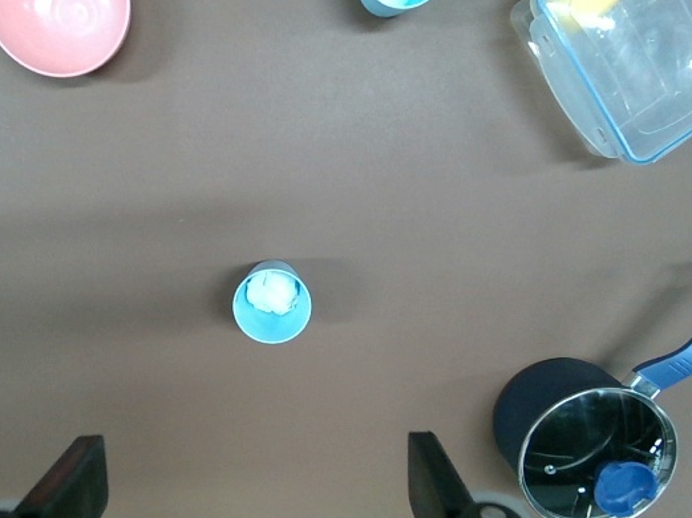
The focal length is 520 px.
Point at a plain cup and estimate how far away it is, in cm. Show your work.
Location: (264, 327)
Endpoints: (249, 335), (297, 275)
Size in pixels = sqrt((297 - 249)**2 + (335 - 275)**2) = 77 px
Physical size ~ 8.5 cm
Depth = focal length * physical size / size in pixels = 520 * 8.5 / 77 = 57.4 cm
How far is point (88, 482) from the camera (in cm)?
13.7
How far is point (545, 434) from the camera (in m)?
0.583
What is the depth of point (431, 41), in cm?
52.3
